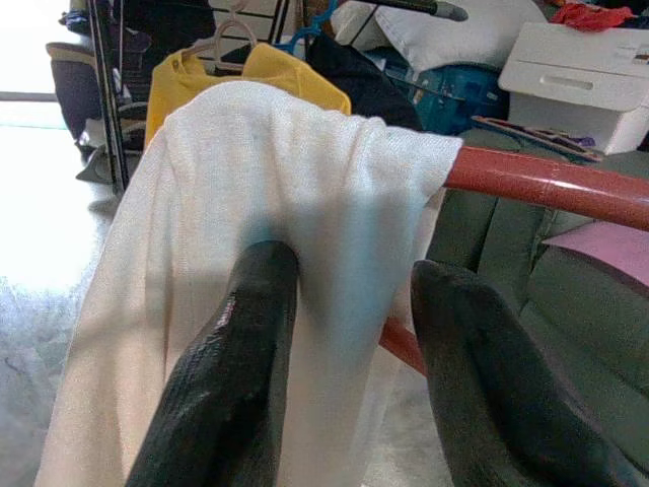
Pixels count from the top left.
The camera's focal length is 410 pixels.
The white box @ [578, 70] and the spot at pixel [567, 261]: which of them is farther from the lens?
A) the white box @ [578, 70] B) the spot at pixel [567, 261]
A
Which one is farther, camera-wise: the spot at pixel [34, 358] or the spot at pixel [378, 335]?
A) the spot at pixel [34, 358] B) the spot at pixel [378, 335]
A
Given the spot at pixel [60, 391] and the spot at pixel [301, 44], return the one closer to the camera.
A) the spot at pixel [60, 391] B) the spot at pixel [301, 44]
A
distance camera the spot at pixel [245, 97]
A) 0.100 meters B) 0.050 meters
A
How far is it from the white box @ [578, 70] over to the spot at pixel [245, 97]?
A) 0.292 meters B) 1.237 meters C) 0.601 meters
B
